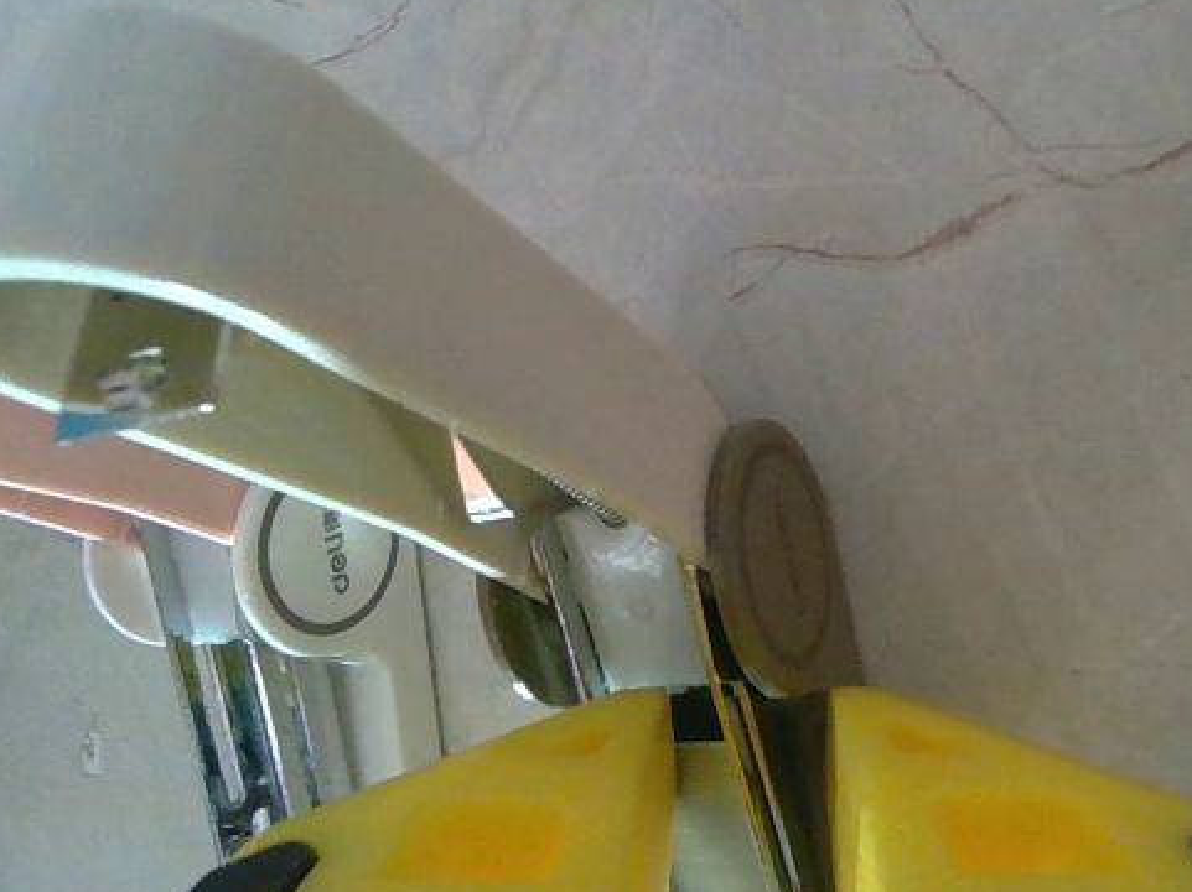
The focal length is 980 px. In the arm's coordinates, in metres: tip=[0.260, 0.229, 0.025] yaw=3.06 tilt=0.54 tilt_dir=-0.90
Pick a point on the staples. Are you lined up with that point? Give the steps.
Staples: pixel (759, 831)
Going straight down, the gripper lands at: (747, 739)
Error right in the image ≈ 0.002 m
Error up in the image ≈ -0.008 m
Image right, in the arm's axes = (cos(yaw), sin(yaw)) = (cos(3.06), sin(3.06)) = (-0.997, 0.082)
Image up, in the arm's axes = (-sin(yaw), cos(yaw)) = (-0.082, -0.997)
Move = error right · image right + error up · image up = 0.002 · (-0.997, 0.082) + (-0.008) · (-0.082, -0.997) = (-0.001, 0.008) m
New position = tip + move = (0.260, 0.229) + (-0.001, 0.008) = (0.259, 0.237) m
Length of the move = √((-0.001)² + 0.008²) = 0.008 m
Lined up (within 0.02 m)? 0.008 < 0.02, so yes
